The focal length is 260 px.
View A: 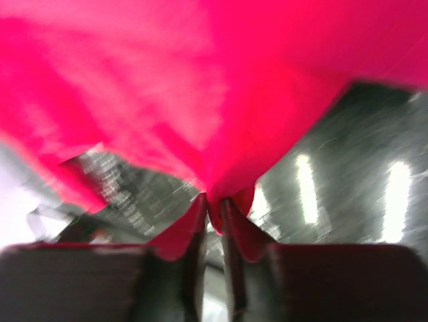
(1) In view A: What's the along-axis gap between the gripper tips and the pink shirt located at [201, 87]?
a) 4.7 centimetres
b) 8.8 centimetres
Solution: a
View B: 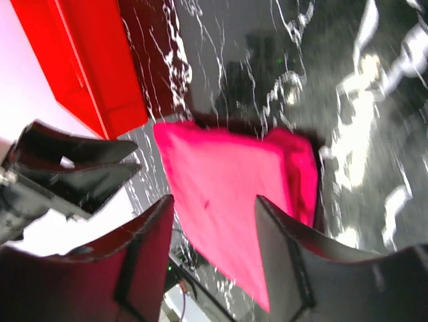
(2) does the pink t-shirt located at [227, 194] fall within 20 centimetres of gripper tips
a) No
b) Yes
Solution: b
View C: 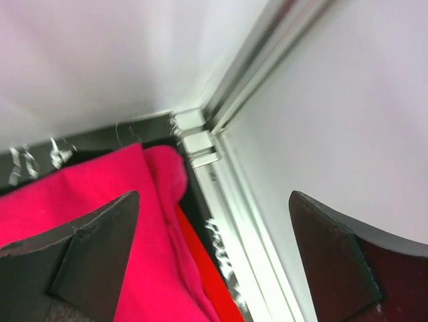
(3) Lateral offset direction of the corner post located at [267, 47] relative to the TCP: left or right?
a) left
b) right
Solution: b
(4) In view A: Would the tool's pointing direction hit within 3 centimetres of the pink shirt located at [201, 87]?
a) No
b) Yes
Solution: a
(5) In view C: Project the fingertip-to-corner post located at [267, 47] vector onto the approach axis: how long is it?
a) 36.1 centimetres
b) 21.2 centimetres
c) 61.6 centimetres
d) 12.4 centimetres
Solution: d
